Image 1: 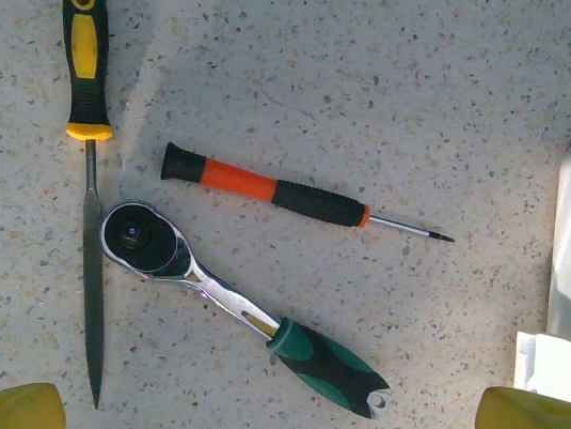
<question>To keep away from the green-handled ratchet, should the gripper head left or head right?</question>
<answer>right</answer>
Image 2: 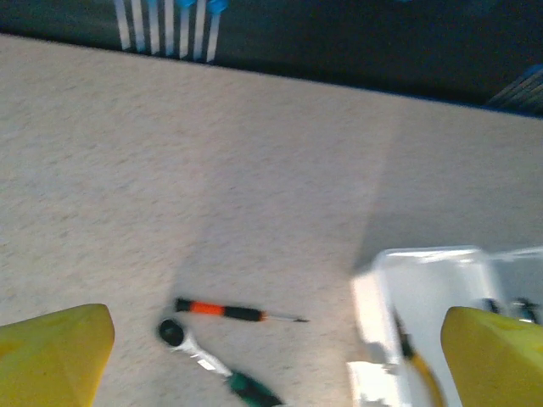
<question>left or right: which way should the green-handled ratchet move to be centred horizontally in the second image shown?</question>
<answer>right</answer>
